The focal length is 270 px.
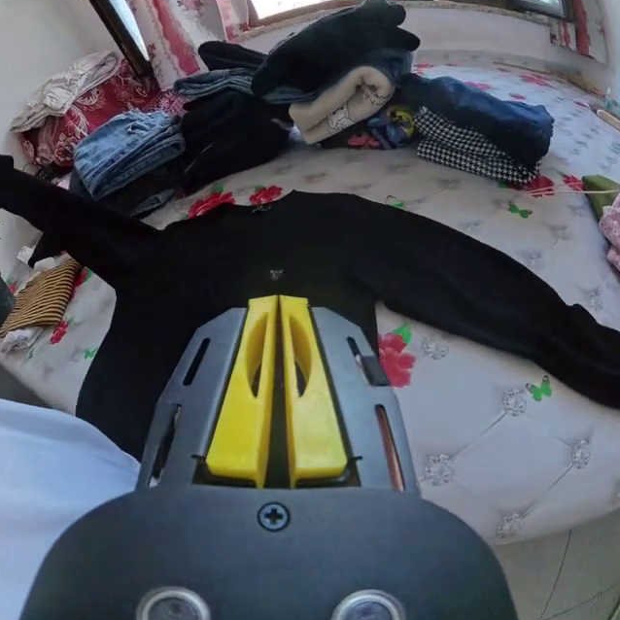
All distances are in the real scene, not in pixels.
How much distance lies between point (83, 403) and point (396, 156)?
1008 mm

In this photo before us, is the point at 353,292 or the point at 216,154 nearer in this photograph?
the point at 353,292

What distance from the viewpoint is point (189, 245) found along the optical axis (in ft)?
2.089

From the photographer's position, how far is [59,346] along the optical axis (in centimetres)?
57.1

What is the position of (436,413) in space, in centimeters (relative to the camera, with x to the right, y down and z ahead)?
(17.1, 13.5, 33.2)

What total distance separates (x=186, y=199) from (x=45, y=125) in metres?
1.228

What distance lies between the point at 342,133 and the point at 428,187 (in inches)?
13.15

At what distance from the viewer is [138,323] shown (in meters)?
0.526

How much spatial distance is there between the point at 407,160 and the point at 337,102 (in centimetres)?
24.5

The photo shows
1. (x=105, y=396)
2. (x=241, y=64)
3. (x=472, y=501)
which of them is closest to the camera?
(x=472, y=501)

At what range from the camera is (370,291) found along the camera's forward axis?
1.461 feet

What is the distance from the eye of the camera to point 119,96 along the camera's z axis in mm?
1099

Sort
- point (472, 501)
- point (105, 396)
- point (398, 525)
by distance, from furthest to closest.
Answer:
point (105, 396) > point (472, 501) > point (398, 525)

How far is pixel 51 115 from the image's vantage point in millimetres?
794

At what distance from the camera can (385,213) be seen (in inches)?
21.22

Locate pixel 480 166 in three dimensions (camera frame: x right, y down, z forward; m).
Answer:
(0.435, -0.343, 0.559)

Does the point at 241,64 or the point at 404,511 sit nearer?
the point at 404,511

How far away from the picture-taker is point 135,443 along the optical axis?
14.79 inches

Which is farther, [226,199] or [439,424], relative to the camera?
[226,199]

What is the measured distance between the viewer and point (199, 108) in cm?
67.8

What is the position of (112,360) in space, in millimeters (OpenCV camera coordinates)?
(-425, 113, 485)

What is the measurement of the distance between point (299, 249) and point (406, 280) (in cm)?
21.8

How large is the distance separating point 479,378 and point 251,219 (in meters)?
0.586
